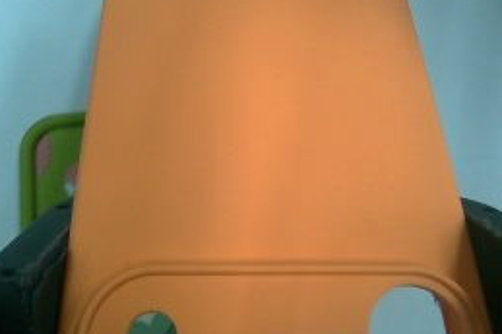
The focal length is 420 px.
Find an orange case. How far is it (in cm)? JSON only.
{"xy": [266, 206], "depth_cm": 7.2}
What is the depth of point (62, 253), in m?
0.069
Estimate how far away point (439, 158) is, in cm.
7.9
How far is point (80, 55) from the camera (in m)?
0.190
